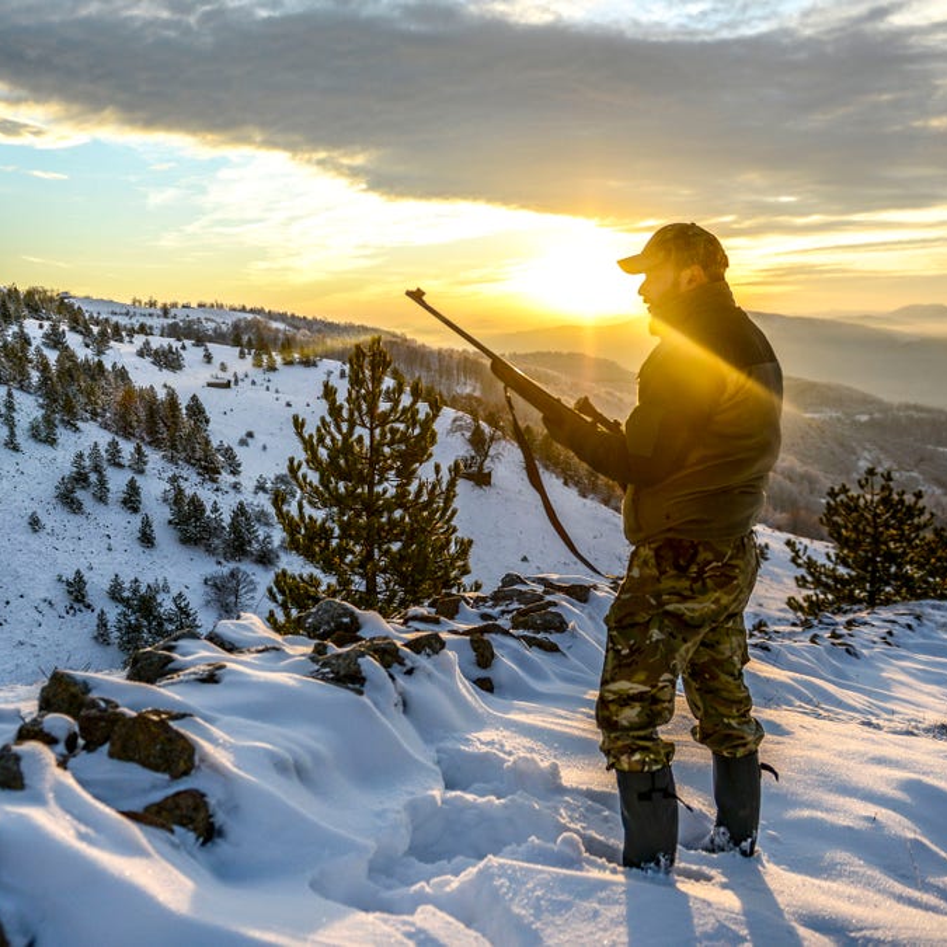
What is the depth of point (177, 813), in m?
2.752
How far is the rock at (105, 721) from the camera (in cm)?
316.0
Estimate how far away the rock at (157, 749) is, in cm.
298.8
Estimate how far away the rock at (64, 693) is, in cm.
339.1
